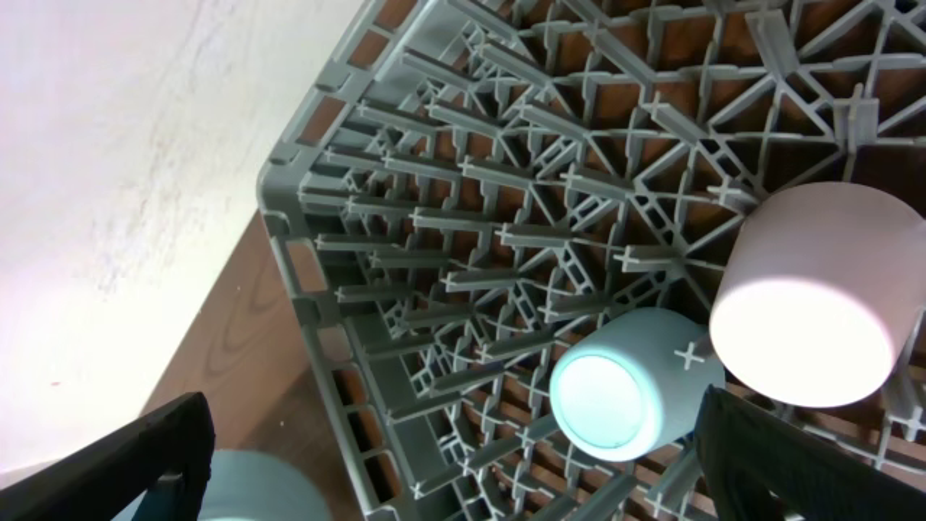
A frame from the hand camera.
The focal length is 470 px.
Operator: Would you say the pink cup at (821,295) is less than 10 in from the gripper's fingertips? (yes/no)
Robot: Yes.
